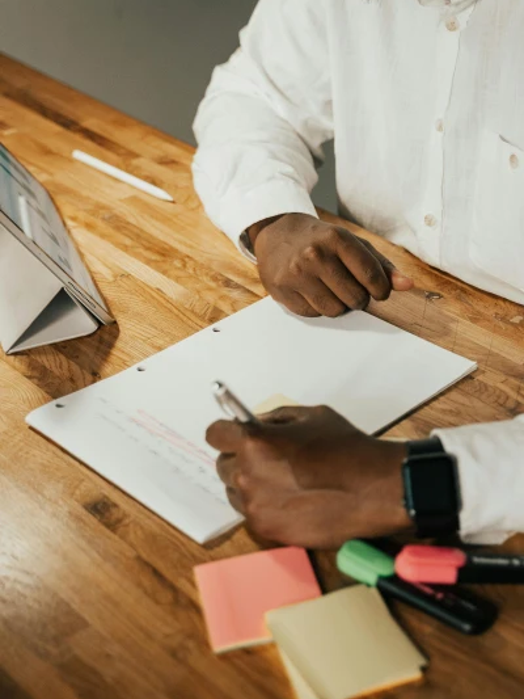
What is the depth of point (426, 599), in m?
0.779
